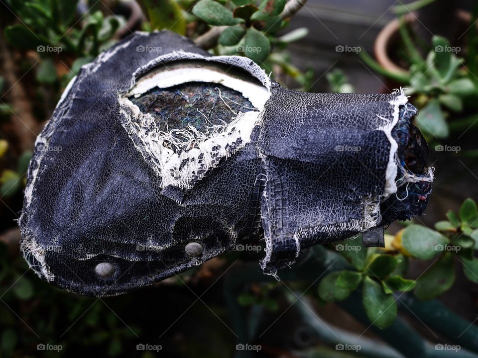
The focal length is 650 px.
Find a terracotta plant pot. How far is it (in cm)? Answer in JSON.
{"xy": [394, 40], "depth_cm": 94.5}
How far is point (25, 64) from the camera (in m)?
0.75
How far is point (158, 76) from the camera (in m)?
0.45
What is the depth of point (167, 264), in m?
0.42
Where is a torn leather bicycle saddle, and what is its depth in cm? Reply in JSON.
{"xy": [207, 166], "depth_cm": 39.9}
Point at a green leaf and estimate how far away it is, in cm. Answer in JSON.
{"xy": [378, 304], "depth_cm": 49.0}
